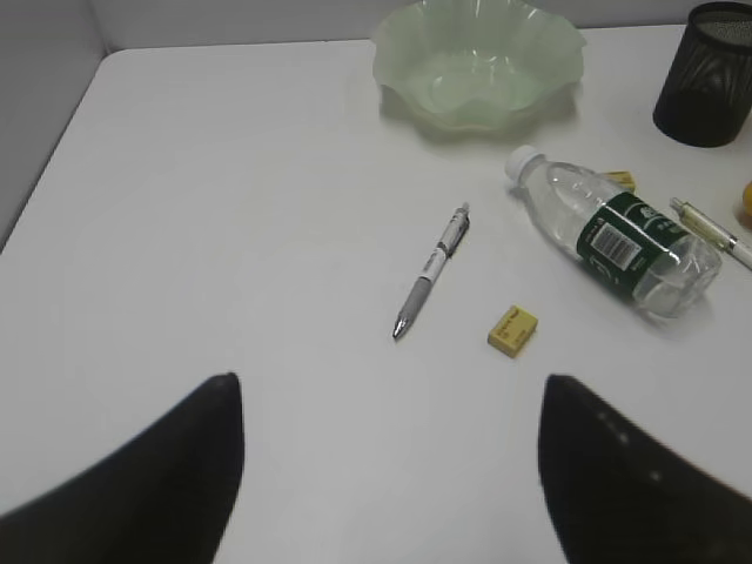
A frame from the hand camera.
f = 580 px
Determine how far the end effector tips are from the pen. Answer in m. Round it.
0.32

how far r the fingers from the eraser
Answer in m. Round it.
0.30

